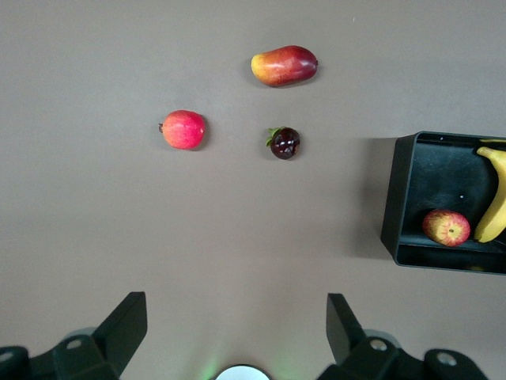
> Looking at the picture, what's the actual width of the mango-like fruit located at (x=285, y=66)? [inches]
2.6 in
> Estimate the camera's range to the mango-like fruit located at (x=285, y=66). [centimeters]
55.0 cm
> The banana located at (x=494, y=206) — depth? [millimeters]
606 mm
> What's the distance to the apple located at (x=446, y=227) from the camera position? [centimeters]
57.6 cm
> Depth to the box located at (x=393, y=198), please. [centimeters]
59.7 cm
